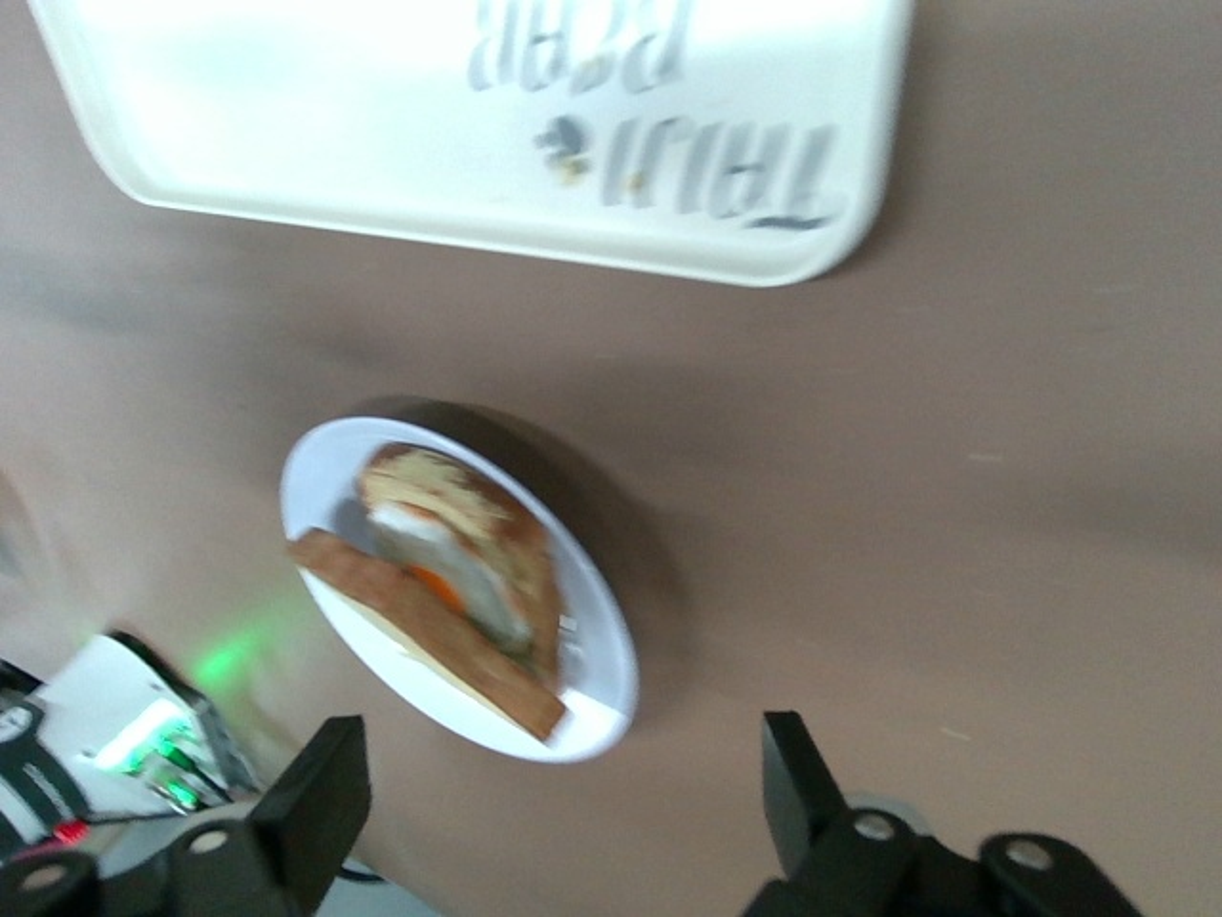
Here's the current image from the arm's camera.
Prompt: in the image, relative to the slice, is the plate at column 690, row 138 left or right?
Options: left | right
Response: right

Prompt: relative to the slice, is the plate at column 690, row 138 down or up in the photo
Options: down | up
Response: up

